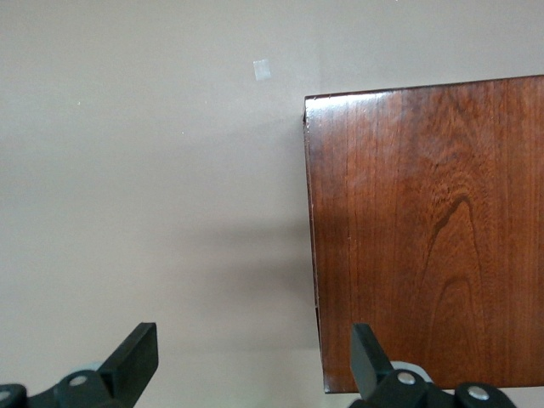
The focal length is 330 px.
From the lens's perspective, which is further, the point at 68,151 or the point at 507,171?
the point at 68,151

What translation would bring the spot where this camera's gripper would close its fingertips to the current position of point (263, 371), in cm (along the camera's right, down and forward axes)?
(-1.2, 25.2, 46.3)

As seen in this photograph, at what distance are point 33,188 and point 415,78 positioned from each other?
26.76 inches

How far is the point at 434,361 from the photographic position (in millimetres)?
375

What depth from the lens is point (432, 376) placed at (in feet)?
1.243

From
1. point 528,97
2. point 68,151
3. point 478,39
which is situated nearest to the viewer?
point 528,97

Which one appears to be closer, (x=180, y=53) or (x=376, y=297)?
(x=376, y=297)

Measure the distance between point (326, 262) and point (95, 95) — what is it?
474 mm

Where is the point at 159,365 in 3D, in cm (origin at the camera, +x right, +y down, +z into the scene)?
(-22.5, 30.9, 63.8)

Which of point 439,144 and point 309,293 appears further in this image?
point 309,293

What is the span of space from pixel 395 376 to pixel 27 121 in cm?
68.4

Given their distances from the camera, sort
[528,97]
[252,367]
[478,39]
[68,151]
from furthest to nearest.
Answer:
1. [252,367]
2. [68,151]
3. [478,39]
4. [528,97]

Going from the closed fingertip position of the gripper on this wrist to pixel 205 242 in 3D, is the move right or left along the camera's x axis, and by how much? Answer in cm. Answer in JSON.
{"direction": "left", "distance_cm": 11.3}

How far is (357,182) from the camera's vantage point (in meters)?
0.342

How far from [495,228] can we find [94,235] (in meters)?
0.613

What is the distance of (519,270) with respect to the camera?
351 mm

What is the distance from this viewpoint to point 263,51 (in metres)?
0.523

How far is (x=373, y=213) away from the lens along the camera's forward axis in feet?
1.139

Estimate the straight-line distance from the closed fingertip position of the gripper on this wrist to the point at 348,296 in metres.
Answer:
0.224

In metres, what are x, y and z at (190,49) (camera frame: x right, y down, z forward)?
(-0.135, -0.254, 0.527)

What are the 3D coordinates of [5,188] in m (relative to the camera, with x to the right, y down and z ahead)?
(-0.484, -0.035, 0.588)

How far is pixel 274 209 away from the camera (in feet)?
1.865

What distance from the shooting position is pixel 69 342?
0.639 meters

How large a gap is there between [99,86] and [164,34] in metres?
0.139

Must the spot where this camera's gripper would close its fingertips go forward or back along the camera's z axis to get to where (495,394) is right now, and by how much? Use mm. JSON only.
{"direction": "back", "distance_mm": 71}

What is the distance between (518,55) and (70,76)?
71.7 centimetres

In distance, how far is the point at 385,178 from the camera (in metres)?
0.340
